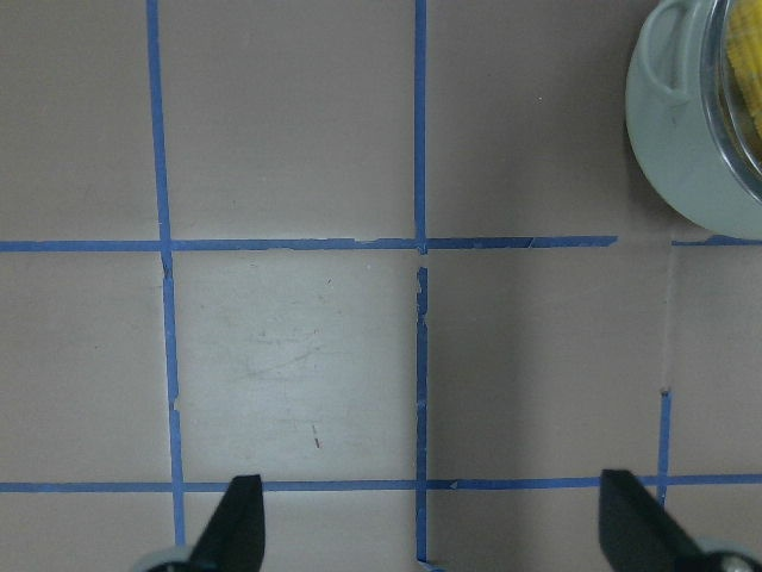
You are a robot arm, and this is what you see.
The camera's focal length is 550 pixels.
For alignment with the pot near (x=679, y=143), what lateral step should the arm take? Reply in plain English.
21.7 cm right, approximately.
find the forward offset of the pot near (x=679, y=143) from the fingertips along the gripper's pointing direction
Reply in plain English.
About 29.2 cm.
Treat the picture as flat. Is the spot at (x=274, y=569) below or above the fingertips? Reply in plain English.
In the picture, the spot at (x=274, y=569) is below the fingertips.
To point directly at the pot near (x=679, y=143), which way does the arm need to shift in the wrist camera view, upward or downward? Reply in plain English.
The gripper should go up.
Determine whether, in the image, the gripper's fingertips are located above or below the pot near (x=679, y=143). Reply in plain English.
The gripper's fingertips appear below the pot near (x=679, y=143) in the image.
